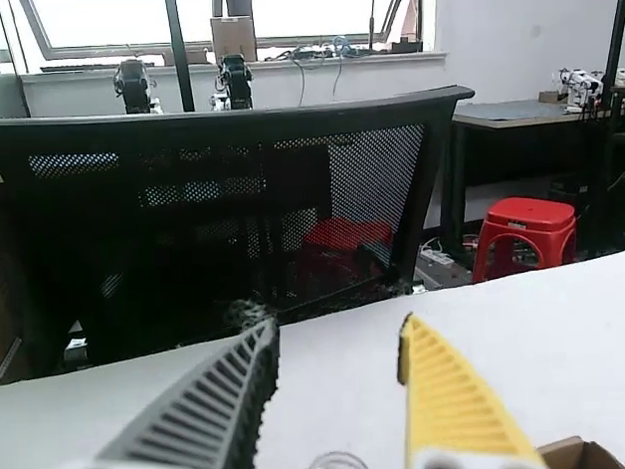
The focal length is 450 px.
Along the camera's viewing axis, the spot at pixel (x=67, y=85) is 182.9 centimeters out.
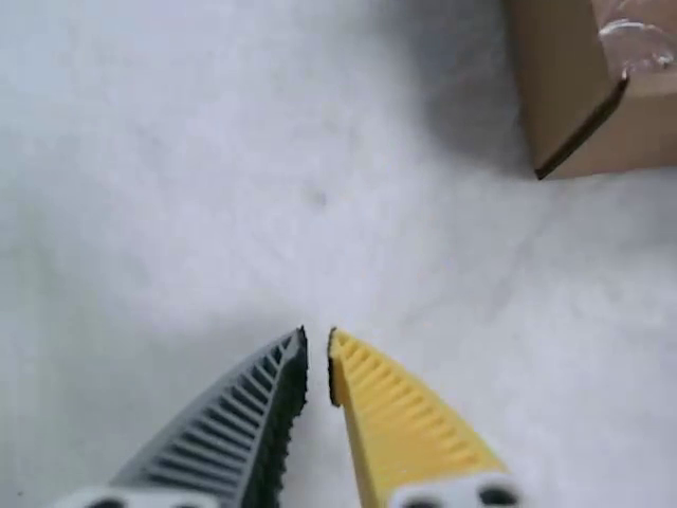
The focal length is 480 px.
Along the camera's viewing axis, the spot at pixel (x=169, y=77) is 17.0 centimeters out.
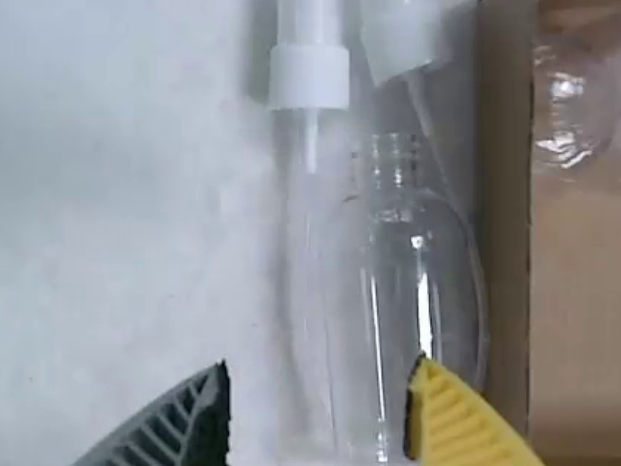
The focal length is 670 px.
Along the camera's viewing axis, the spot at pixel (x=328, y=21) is 20.8 centimeters out.
